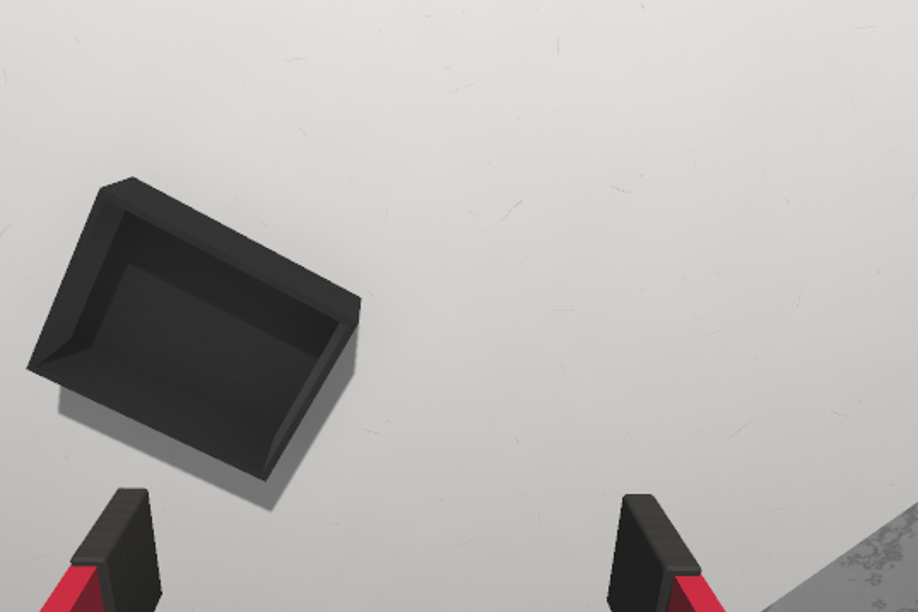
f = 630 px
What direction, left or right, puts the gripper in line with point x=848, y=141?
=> Right.
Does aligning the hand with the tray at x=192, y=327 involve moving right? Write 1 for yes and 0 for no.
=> 0
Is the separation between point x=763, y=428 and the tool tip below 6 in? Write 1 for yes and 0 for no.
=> 0
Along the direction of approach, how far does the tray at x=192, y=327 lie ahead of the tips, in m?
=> Approx. 0.225 m.
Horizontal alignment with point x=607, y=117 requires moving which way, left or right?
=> Right.
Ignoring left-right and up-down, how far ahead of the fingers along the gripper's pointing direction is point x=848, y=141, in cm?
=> Approx. 22.9 cm.
